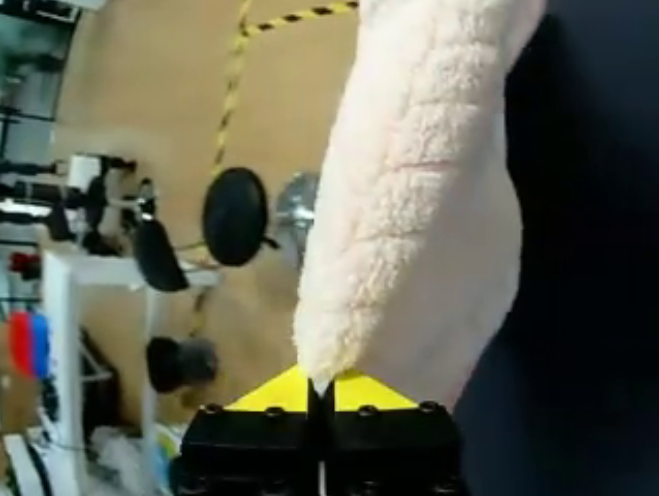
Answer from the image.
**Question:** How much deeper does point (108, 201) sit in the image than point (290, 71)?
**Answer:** 0.79 m.

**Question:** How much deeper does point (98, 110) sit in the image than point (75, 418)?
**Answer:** 1.42 m.

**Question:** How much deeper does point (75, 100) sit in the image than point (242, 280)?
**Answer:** 1.43 m.

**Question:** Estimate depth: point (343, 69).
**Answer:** 1.39 m.

